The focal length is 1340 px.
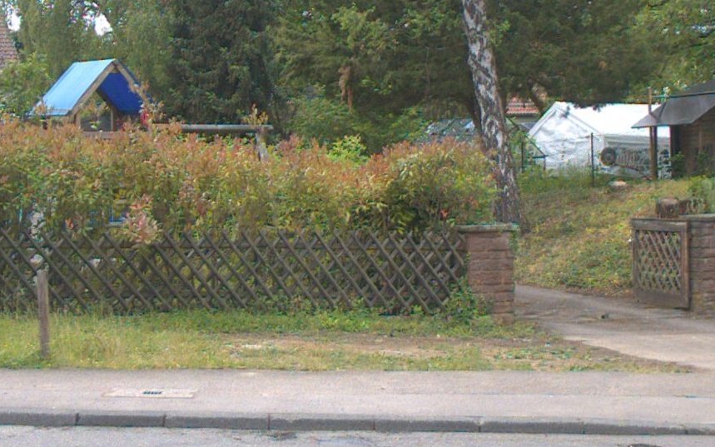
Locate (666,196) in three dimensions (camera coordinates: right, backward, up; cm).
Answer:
(516, -2288, 44)

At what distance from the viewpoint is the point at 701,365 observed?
13.1 meters

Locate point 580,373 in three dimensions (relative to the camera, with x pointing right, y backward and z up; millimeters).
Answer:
(1977, -12099, -1268)

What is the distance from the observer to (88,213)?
15167 millimetres

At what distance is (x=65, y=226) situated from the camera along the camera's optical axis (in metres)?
15.2

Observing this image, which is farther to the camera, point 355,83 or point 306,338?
point 355,83

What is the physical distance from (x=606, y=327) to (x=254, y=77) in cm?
2351

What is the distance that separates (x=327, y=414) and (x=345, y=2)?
1728cm

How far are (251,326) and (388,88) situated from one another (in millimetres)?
9817

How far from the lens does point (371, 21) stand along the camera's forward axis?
2597 cm

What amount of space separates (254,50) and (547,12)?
49.4 feet

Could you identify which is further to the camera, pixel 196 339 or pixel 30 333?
pixel 196 339

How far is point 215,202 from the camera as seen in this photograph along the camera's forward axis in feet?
49.5

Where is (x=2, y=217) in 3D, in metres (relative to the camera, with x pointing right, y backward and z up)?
(-4.07, -15.19, 0.07)

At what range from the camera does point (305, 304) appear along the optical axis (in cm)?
1561

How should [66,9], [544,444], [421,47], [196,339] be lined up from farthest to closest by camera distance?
[66,9], [421,47], [196,339], [544,444]

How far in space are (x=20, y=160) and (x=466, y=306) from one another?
17.8ft

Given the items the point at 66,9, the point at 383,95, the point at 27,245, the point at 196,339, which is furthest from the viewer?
the point at 66,9

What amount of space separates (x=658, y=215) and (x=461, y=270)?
725 cm

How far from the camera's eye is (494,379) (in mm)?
11737

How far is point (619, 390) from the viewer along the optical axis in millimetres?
11327

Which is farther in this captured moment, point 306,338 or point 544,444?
point 306,338

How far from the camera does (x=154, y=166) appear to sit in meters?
15.2
